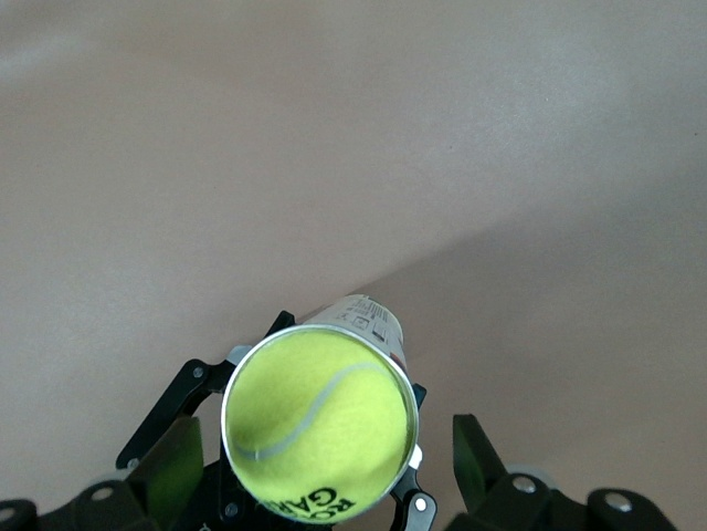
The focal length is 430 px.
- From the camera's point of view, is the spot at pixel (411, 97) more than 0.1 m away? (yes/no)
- Yes
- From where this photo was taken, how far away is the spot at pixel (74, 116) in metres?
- 0.354 m
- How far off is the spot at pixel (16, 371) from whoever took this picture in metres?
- 0.380 m
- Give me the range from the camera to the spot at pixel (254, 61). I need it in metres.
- 0.346 m
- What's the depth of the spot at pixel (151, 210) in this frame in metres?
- 0.361 m
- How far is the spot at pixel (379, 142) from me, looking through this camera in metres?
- 0.349 m
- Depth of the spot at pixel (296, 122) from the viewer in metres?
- 0.350 m
